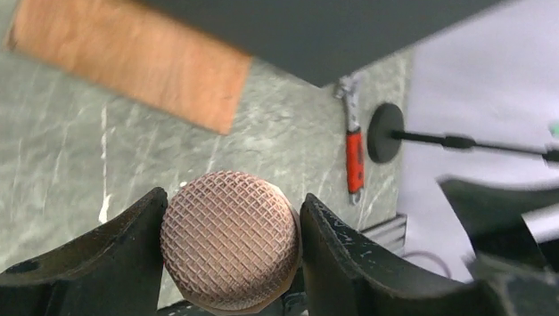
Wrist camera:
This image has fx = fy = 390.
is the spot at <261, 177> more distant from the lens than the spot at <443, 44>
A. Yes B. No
B. No
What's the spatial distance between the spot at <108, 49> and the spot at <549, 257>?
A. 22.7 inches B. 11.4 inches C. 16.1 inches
C. 16.1 inches
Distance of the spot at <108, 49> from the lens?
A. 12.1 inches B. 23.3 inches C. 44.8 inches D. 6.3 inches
A. 12.1 inches
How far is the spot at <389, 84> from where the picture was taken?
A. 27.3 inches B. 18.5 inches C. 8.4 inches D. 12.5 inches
A. 27.3 inches
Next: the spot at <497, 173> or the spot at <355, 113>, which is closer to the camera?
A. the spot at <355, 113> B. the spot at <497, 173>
A. the spot at <355, 113>
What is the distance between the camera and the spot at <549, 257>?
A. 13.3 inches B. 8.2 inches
A. 13.3 inches
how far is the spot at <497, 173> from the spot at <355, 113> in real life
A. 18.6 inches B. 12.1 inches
B. 12.1 inches
